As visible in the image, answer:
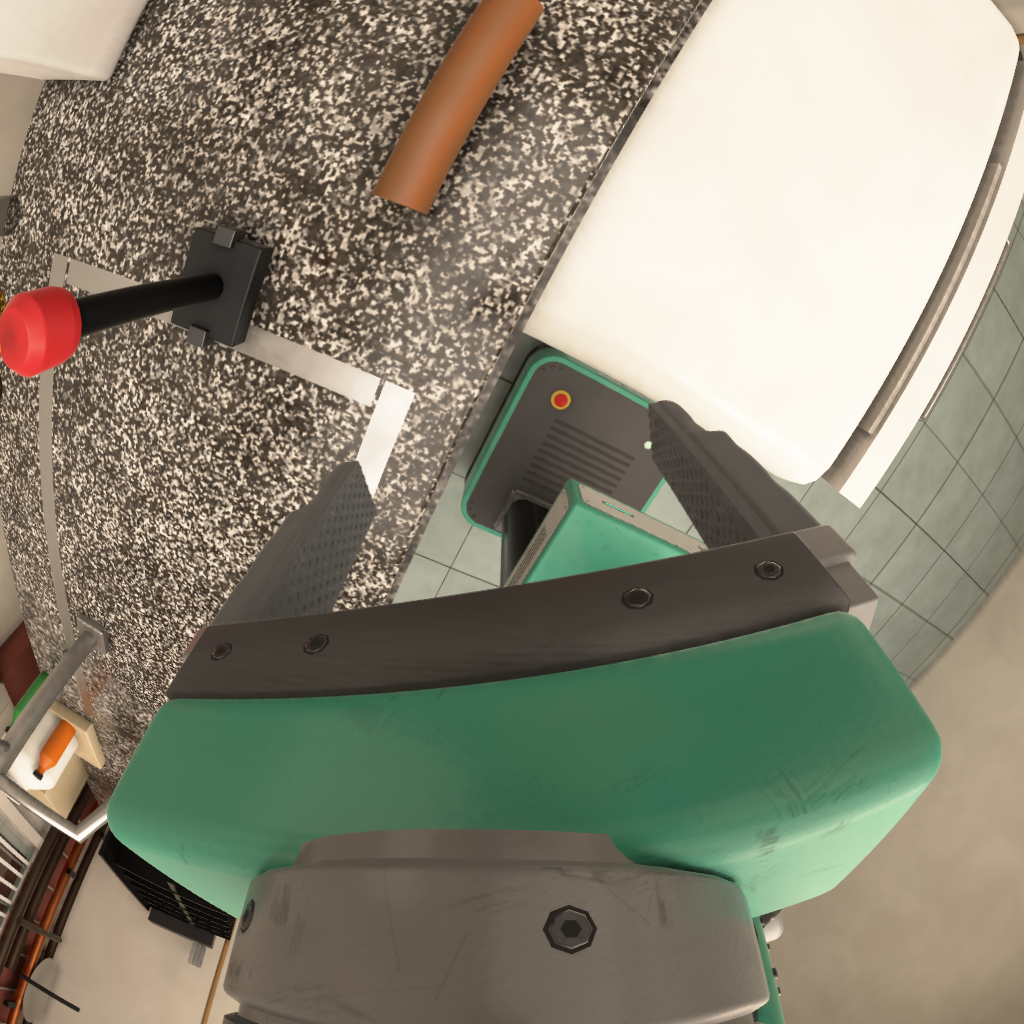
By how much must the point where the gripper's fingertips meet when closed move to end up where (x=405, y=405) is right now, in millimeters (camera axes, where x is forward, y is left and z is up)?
(320, 110, 93)

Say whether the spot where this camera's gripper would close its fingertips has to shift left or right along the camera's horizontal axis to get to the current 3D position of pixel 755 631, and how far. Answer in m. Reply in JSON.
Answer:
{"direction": "right", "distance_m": 0.034}

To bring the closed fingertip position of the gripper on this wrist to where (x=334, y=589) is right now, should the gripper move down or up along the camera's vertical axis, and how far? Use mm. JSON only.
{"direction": "down", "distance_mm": 44}

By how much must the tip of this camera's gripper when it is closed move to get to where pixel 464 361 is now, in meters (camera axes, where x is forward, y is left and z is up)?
(0.298, 0.046, 0.133)

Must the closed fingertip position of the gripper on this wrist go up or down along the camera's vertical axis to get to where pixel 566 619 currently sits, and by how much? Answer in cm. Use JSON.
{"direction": "down", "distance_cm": 3.5}

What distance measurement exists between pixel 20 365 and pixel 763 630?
37.4cm

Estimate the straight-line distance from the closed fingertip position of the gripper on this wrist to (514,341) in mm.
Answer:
365

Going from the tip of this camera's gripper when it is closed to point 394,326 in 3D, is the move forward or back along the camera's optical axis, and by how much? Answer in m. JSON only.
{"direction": "forward", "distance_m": 0.279}

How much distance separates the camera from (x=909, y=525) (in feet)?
5.41

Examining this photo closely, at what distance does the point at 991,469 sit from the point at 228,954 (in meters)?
4.23

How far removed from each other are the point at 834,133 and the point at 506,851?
0.71m

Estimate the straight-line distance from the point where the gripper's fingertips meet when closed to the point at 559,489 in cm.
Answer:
111.2

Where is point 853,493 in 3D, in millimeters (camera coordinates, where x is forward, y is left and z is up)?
(616, -511, 28)

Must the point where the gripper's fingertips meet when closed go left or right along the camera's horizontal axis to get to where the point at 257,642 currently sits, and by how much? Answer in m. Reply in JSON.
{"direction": "left", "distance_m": 0.042}

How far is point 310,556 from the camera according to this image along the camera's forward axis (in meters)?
0.13

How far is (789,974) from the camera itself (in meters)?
1.76

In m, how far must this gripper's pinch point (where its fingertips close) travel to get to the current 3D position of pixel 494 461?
1.07

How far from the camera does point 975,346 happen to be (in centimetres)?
125.7

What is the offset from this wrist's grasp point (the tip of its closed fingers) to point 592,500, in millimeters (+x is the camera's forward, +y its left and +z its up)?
(455, -108, -5)

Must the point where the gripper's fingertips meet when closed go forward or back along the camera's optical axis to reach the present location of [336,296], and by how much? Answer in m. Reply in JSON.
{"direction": "forward", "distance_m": 0.262}
